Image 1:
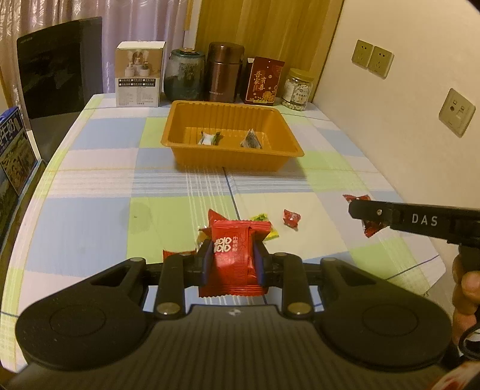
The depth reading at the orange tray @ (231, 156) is 419 mm.
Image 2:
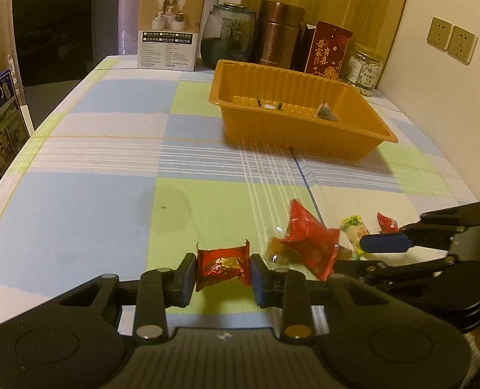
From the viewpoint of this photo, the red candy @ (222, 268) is 148 mm away.
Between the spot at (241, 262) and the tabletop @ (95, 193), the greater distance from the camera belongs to the tabletop @ (95, 193).
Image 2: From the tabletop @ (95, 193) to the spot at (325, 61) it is 617 mm.
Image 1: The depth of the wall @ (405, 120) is 463 mm.
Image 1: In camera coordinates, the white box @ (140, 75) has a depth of 523 mm.
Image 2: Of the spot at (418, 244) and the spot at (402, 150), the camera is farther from the spot at (402, 150).
